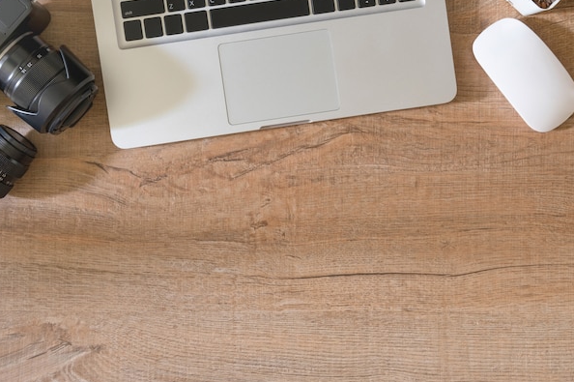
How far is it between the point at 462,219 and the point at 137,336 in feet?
1.39

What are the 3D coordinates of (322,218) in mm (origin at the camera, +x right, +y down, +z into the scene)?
(44, 33, 748)

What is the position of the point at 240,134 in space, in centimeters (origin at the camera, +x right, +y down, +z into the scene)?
(-6, -7, 74)

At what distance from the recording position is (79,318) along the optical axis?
0.74 metres

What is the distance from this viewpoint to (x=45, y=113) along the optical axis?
658 millimetres

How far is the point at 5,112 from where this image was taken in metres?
0.73

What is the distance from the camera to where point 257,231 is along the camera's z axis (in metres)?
0.75

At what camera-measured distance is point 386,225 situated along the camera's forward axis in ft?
2.46

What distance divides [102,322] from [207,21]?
38cm

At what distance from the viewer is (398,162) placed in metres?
0.75

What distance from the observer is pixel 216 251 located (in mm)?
745

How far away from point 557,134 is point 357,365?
1.24ft

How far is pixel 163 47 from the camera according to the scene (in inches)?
27.9

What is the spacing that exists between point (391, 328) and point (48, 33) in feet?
1.81

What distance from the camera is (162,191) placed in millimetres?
743

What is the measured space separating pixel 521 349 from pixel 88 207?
1.84 feet

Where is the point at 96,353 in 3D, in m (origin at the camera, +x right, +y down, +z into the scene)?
(-0.23, 0.20, 0.74)

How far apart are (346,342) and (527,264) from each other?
24cm
